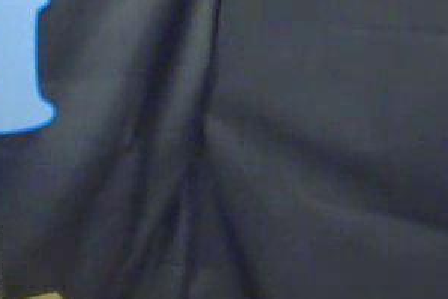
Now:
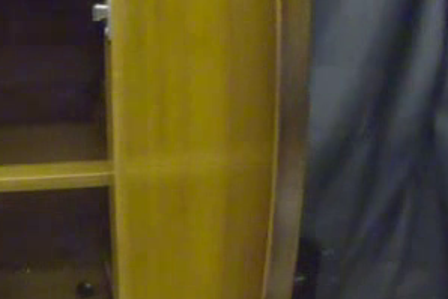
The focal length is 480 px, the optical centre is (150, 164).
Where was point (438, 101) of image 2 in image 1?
[207, 106]
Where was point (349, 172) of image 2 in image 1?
[118, 181]
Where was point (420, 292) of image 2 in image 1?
[212, 292]
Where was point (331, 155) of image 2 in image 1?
[97, 166]
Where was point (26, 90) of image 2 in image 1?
out of view
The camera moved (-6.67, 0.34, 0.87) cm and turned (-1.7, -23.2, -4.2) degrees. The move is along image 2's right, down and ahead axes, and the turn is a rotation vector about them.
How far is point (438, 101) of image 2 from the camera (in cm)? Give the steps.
In image 1: (207, 106)
Lens distortion: too large to triangulate
Estimated depth ≈ 72.1 cm
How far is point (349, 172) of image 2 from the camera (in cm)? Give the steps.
In image 1: (118, 181)
Lens distortion: too large to triangulate
Estimated depth ≈ 76.2 cm
